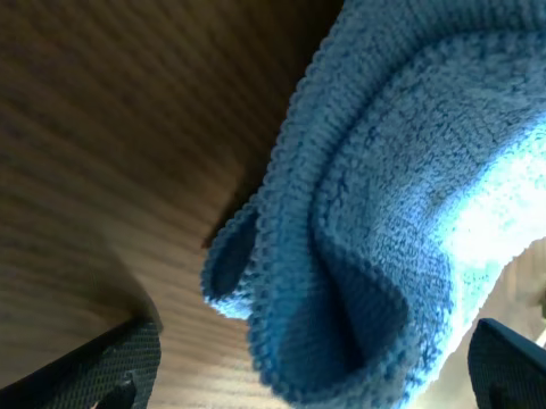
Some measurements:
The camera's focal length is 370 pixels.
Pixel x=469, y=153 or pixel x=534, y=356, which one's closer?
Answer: pixel x=534, y=356
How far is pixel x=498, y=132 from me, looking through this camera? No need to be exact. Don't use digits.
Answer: nine centimetres
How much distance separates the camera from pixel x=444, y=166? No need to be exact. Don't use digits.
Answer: nine centimetres
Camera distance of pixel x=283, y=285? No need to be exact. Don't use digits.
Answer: eight centimetres
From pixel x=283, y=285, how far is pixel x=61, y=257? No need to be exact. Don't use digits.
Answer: five centimetres
